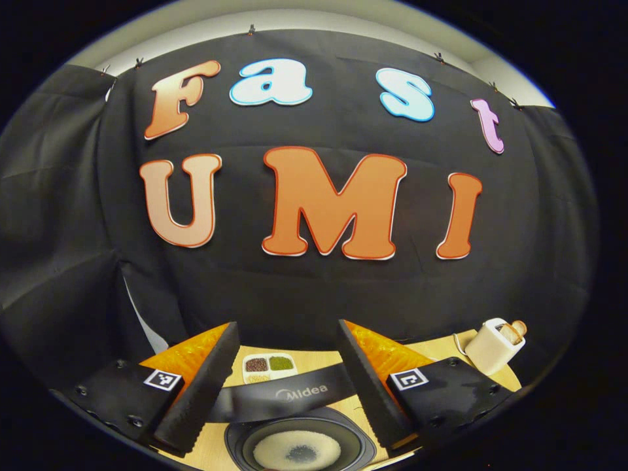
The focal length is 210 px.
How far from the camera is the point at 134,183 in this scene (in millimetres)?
531

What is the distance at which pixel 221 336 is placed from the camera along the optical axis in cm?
11.5

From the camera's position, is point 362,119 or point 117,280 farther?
point 117,280

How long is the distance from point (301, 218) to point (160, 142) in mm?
535

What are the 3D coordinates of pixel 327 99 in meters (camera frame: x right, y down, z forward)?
(0.053, -0.426, 0.466)

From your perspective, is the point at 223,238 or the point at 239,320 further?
the point at 239,320

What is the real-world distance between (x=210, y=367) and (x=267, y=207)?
1.608 feet

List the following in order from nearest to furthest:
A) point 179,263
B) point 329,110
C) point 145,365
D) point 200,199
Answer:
point 145,365 → point 329,110 → point 200,199 → point 179,263

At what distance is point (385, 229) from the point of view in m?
0.558

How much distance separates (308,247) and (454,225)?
480mm

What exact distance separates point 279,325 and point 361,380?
2.073 feet

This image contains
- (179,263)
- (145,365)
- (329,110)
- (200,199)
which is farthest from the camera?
(179,263)

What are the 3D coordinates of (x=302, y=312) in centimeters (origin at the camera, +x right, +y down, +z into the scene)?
(-3.1, 27.9, 62.7)

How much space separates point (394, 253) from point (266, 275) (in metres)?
0.382

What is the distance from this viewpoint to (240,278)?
1.957 feet

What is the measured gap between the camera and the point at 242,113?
1.525 feet

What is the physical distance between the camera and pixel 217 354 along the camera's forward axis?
0.307 feet

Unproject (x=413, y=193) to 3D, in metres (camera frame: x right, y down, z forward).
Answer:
(0.285, -0.135, 0.539)

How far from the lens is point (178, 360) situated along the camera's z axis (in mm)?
76

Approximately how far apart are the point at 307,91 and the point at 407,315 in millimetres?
865

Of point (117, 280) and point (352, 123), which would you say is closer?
point (352, 123)

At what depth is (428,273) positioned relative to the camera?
0.605 m

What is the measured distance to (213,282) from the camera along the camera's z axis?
0.604 meters
